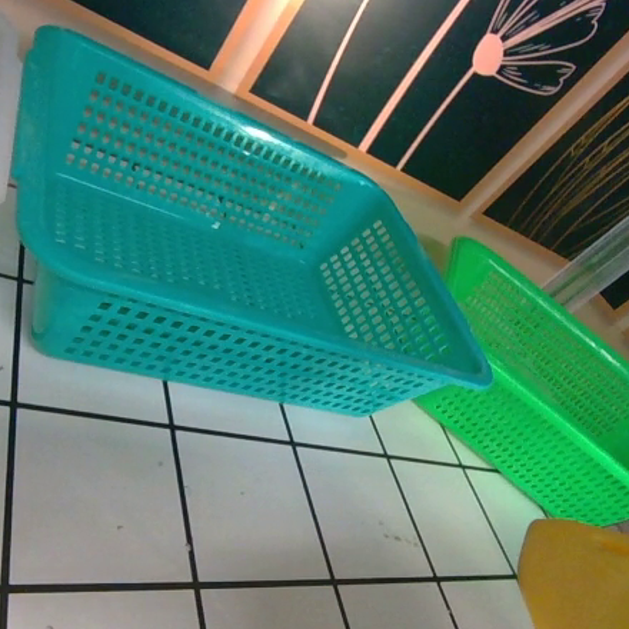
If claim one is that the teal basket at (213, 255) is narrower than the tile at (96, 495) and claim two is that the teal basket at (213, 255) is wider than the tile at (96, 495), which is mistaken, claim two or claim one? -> claim one
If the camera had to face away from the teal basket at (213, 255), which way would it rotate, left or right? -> right
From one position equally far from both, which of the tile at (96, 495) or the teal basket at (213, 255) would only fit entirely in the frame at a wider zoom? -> the teal basket
